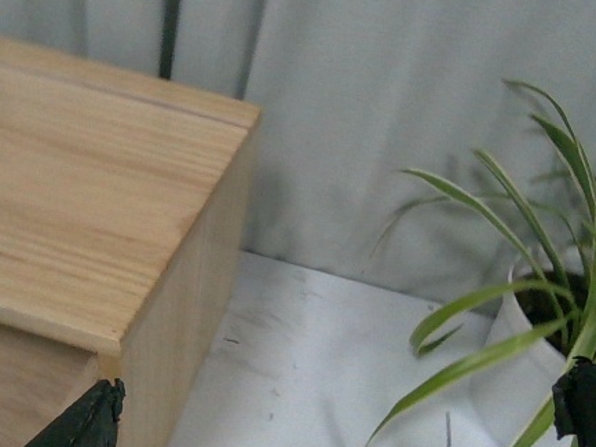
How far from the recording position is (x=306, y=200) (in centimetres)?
56.1

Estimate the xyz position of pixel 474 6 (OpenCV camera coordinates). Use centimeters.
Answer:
(13.1, -16.2, 42.4)

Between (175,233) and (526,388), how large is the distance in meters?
0.315

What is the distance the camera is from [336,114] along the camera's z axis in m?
0.496

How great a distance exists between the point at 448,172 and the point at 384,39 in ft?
0.445

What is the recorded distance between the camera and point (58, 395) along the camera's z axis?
0.939ft

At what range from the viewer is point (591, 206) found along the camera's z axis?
19.23 inches

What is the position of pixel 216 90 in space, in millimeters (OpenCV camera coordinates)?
(-73, -118, 492)

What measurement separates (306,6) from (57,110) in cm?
20.5

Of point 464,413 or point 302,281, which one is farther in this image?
point 302,281

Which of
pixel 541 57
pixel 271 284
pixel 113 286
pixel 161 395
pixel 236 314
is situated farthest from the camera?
pixel 271 284

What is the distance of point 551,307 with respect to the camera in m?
0.447

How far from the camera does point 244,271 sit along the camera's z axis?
60.5 centimetres

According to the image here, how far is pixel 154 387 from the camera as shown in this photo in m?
0.310

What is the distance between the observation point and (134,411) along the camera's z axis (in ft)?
0.910

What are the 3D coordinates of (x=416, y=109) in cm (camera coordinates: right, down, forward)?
(10.1, -9.7, 48.1)

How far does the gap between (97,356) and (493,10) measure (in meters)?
0.371

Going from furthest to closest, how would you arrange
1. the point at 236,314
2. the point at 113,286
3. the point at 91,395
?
1. the point at 236,314
2. the point at 113,286
3. the point at 91,395

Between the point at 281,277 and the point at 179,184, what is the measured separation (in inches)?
11.80

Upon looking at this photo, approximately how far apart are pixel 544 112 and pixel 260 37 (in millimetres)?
240

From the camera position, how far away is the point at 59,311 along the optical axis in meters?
0.228

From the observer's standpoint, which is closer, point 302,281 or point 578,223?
point 578,223

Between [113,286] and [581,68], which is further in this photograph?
[581,68]
